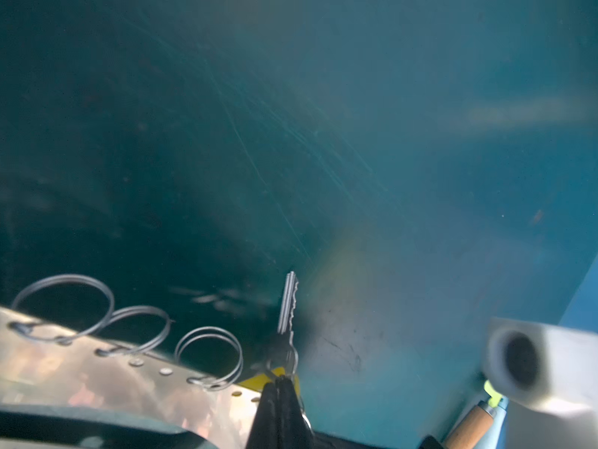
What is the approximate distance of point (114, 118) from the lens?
80 millimetres

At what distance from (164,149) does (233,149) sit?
0.026 meters

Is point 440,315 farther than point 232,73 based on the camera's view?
Yes

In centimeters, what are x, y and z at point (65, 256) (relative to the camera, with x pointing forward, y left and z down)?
(8.0, 8.2, 1.1)

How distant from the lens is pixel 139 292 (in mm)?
95

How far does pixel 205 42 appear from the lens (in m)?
0.090

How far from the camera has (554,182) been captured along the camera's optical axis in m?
0.275

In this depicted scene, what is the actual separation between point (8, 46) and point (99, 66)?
2.1 centimetres

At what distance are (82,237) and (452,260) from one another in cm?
24.2

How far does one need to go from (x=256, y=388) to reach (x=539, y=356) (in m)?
0.128

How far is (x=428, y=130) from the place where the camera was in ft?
0.527

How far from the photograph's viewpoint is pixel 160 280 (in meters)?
0.099

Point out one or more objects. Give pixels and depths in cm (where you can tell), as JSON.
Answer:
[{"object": "keys", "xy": [288, 307], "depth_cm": 13.7}, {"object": "keyring", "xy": [107, 317]}]

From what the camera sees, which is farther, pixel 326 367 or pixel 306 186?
pixel 326 367

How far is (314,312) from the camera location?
149 millimetres

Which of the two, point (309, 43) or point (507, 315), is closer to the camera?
point (309, 43)

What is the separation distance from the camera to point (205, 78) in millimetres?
92

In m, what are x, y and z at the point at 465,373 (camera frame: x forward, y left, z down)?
(0.298, -0.192, 0.163)
